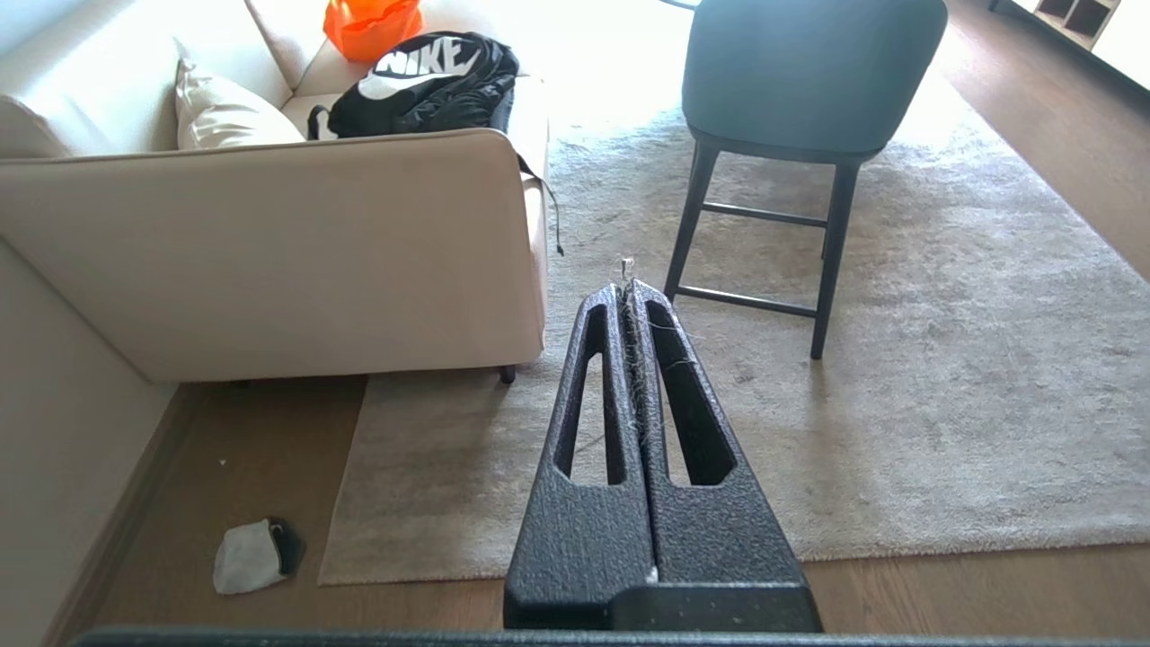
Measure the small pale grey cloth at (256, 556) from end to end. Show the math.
Physical span ≈ 12.5 cm
Edges: (247, 524), (265, 588)
Span in the image = √((265 - 247)² + (588 - 524)²) = 66 px
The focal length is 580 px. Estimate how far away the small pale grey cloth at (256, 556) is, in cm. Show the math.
Distance from the camera = focal length × physical span / span in the image = 580 × 12.5 / 66 = 109.8 cm
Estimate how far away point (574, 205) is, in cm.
178.4
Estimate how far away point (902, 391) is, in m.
1.286
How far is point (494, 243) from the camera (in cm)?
97.0
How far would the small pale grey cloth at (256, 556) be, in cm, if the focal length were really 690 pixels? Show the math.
Distance from the camera = focal length × physical span / span in the image = 690 × 12.5 / 66 = 130.7 cm
